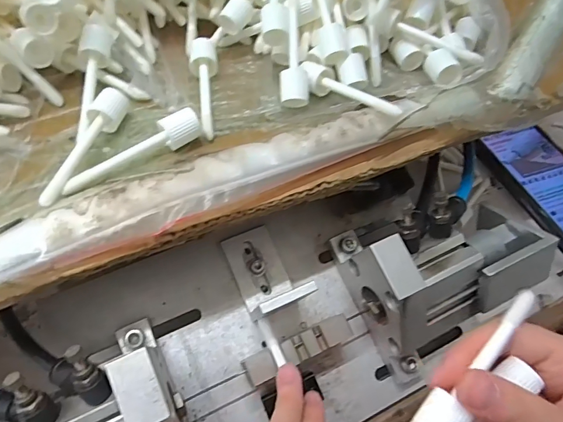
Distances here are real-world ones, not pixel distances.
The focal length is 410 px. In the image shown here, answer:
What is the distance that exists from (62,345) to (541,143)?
0.49m

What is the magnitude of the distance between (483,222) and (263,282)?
17.6cm

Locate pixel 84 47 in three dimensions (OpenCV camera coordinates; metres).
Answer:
(-0.123, -0.102, 0.258)

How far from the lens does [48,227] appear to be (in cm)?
20.1

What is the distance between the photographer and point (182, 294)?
11.11 inches

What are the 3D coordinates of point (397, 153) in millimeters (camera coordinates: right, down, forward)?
(71, -36, 252)

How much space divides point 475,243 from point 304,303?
0.12 m

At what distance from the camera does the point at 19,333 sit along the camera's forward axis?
24.0 centimetres

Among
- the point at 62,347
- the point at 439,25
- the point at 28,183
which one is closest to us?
the point at 28,183

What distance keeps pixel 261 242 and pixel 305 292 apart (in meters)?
0.07

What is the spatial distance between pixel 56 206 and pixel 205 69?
130 millimetres

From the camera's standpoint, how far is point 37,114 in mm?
258

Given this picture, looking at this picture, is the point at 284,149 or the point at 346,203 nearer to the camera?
the point at 284,149

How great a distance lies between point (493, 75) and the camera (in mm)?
280

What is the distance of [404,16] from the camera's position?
0.29 meters

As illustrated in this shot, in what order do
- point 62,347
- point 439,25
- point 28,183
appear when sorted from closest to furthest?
point 28,183 < point 62,347 < point 439,25

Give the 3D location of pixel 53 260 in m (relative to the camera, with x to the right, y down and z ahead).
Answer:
(-0.108, 0.023, 0.195)

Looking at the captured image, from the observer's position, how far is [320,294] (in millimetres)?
297

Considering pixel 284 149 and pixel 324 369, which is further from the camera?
pixel 324 369

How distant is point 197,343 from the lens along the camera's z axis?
0.898ft

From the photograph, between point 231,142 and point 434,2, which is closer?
point 231,142

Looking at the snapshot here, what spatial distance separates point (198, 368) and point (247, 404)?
1.57 inches

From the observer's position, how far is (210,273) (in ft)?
0.95
